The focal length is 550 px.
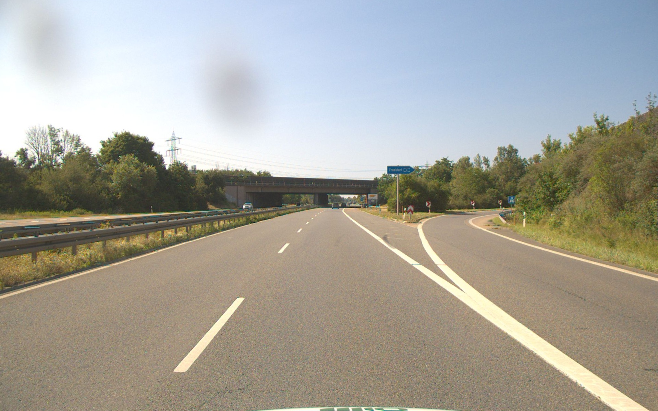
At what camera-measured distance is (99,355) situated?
5.45 metres

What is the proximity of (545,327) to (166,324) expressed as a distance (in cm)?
475

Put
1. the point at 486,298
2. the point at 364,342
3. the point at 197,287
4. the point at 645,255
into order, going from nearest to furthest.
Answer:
1. the point at 364,342
2. the point at 486,298
3. the point at 197,287
4. the point at 645,255

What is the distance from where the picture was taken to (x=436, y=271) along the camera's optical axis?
41.4 feet

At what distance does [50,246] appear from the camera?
1226 cm

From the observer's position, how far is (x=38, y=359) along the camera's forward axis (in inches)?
210

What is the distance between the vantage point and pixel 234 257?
15116 millimetres

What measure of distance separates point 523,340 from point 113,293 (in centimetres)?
643

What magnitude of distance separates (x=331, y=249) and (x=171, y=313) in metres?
10.7

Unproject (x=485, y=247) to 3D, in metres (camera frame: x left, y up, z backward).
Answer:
(-5.56, -1.57, -20.34)

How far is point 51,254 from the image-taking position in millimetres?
14646

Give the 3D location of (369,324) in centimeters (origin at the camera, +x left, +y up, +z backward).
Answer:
(-45, -148, -701)

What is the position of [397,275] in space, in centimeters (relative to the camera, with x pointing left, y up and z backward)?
(-138, -151, -1202)

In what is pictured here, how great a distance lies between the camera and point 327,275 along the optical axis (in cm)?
1175

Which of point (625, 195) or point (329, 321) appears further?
point (625, 195)

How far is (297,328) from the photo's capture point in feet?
22.6

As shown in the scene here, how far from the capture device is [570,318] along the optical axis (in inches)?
297

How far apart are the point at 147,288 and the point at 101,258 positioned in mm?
6006

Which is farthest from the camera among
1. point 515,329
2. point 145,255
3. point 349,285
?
point 145,255

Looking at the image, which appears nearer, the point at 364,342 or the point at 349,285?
the point at 364,342

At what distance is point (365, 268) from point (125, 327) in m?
7.25

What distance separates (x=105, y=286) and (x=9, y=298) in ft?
5.12
